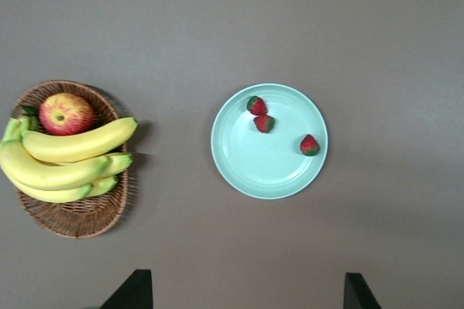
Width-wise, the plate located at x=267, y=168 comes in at 20.1 centimeters.
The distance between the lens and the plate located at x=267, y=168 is 58.1 centimeters.
